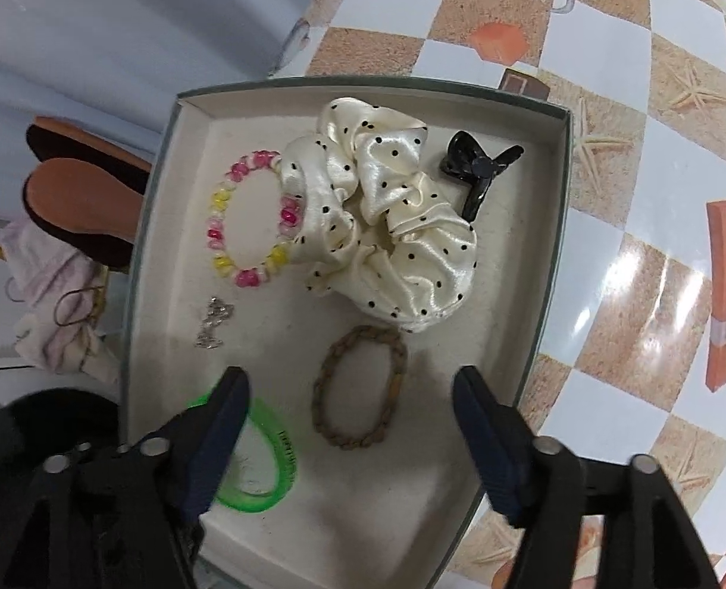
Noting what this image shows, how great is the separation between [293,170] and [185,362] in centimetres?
15.1

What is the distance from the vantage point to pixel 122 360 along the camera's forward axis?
0.638 feet

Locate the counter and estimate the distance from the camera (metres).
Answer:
(628, 125), 0.131 metres

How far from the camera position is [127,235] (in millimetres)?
394

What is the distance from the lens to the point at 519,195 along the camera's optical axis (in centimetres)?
14.7

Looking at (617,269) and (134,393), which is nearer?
(617,269)

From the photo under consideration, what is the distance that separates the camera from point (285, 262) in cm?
18.5

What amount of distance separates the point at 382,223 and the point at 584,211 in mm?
93

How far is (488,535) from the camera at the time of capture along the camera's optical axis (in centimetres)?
15.4

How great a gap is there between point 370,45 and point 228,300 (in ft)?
0.55

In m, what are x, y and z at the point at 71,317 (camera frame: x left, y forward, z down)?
(0.410, 0.397, 0.038)

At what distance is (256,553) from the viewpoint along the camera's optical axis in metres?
0.20

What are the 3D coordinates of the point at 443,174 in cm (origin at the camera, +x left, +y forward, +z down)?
(-3.7, 15.6, -5.4)

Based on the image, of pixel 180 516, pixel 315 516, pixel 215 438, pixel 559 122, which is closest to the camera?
pixel 180 516

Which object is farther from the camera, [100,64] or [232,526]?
[100,64]

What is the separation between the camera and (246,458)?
196mm

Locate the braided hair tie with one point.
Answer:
(360, 392)

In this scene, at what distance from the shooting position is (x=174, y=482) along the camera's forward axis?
0.217 ft

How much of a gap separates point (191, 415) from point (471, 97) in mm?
149
